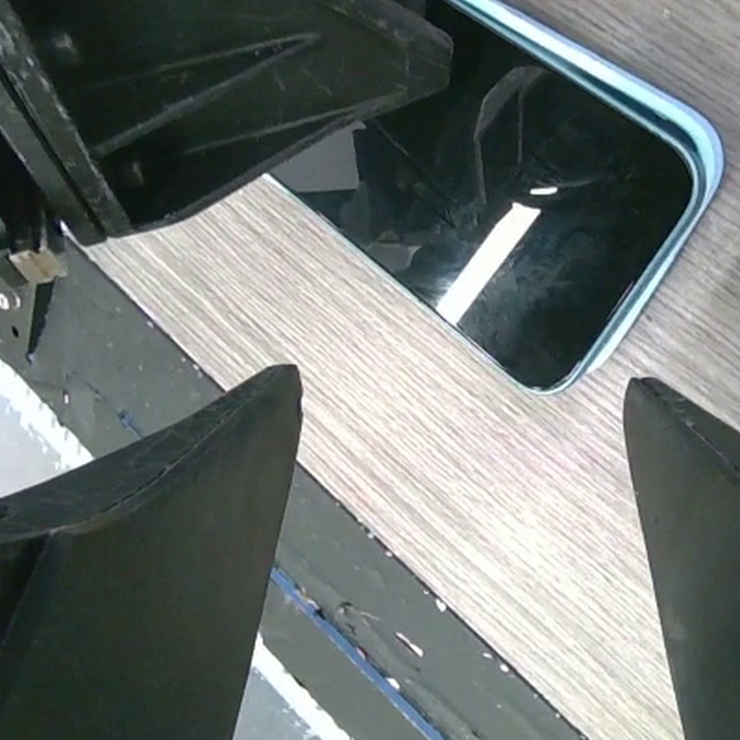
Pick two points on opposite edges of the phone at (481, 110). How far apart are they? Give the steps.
True span: about 7.9 cm
Opposite edges: (390, 273), (532, 21)
Span in the image = sqrt((532 - 390)^2 + (273 - 21)^2) = 289 px
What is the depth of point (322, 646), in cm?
30.4
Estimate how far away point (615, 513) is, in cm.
21.2
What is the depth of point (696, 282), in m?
0.18
